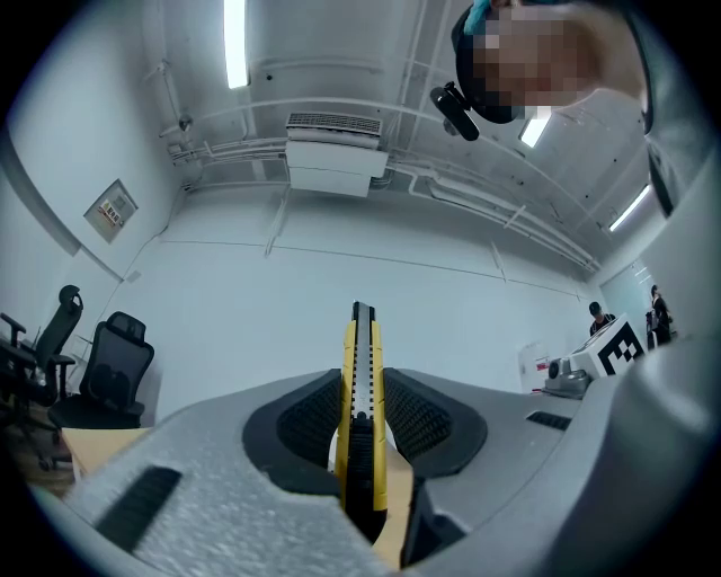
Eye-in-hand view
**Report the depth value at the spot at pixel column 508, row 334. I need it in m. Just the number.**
1.36

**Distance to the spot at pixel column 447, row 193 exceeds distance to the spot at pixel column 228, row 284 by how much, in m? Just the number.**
0.29

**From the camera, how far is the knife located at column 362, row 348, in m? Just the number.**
0.12

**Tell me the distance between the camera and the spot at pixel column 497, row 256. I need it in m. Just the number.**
1.88

